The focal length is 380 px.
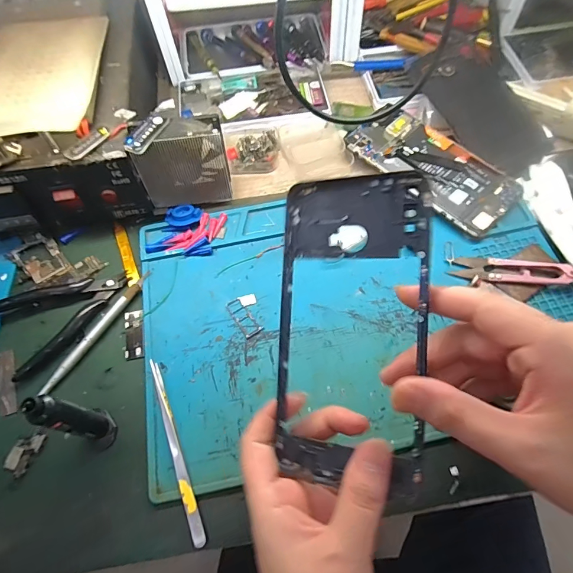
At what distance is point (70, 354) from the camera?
0.321 m

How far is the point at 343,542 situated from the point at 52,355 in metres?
0.277

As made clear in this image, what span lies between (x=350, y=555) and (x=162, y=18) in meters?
0.508

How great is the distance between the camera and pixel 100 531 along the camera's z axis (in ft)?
0.876

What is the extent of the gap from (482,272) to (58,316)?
383mm

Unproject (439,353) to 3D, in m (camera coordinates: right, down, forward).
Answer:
(0.082, 0.036, 0.205)

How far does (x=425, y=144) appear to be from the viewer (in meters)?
0.397

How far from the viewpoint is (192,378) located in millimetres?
312

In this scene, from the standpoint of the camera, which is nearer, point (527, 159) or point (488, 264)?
point (488, 264)

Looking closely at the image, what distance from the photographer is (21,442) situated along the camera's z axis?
295 mm

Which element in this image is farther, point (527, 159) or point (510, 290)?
point (527, 159)

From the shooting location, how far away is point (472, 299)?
0.186 m

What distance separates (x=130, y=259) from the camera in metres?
0.370

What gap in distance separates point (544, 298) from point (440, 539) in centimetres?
30.8

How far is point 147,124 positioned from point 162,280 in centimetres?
13.5

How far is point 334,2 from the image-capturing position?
43.0cm

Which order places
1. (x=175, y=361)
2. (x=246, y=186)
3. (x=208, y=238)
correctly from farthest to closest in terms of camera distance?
(x=246, y=186), (x=208, y=238), (x=175, y=361)

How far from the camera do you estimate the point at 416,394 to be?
18.4cm

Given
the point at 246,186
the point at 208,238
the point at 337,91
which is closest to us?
the point at 208,238

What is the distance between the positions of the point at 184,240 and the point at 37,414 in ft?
0.638

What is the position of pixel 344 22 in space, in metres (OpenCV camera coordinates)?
(0.067, -0.309, 0.447)

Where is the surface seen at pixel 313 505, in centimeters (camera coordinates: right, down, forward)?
(1.5, 12.7, 22.0)
